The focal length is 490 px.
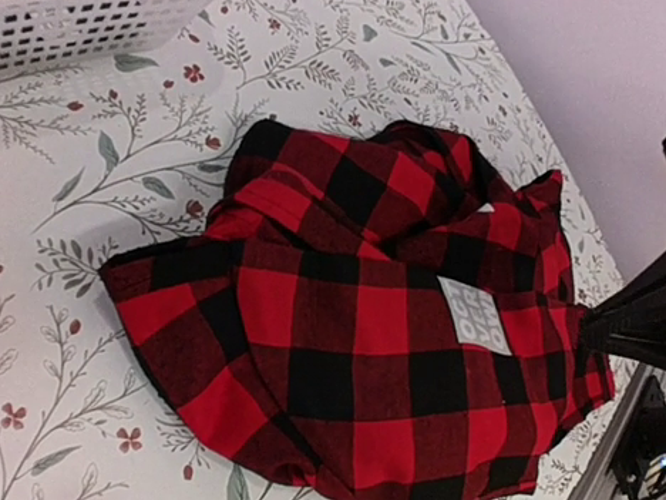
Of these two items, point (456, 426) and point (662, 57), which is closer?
point (456, 426)

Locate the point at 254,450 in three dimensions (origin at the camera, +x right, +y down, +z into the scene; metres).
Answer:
(-0.040, 0.098, 0.224)

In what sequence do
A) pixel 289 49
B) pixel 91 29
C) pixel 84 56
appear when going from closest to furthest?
pixel 91 29
pixel 84 56
pixel 289 49

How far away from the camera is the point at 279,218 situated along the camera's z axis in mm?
249

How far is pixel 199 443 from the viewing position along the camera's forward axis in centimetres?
24.2

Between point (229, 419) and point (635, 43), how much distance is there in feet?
2.214

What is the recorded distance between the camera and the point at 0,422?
0.190m

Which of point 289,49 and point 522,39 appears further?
point 522,39

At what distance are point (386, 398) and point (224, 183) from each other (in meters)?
0.170

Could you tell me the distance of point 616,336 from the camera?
238 millimetres

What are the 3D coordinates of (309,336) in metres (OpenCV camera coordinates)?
(-0.013, 0.047, 0.259)

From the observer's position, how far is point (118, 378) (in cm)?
23.3

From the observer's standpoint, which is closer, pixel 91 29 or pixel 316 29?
pixel 91 29

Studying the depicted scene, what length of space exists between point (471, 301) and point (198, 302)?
18.5 cm

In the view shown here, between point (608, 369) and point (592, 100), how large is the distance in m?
0.389

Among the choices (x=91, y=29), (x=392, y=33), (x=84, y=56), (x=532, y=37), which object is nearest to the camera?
(x=91, y=29)

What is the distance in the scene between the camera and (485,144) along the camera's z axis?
0.514 metres

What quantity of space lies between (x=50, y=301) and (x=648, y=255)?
734 millimetres

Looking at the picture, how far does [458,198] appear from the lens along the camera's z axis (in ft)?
1.317

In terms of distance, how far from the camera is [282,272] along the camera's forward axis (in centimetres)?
24.8

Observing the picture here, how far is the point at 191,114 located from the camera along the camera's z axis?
0.317 m

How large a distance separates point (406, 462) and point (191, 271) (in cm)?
15.4

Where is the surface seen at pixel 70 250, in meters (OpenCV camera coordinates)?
(-0.145, -0.002, 0.242)
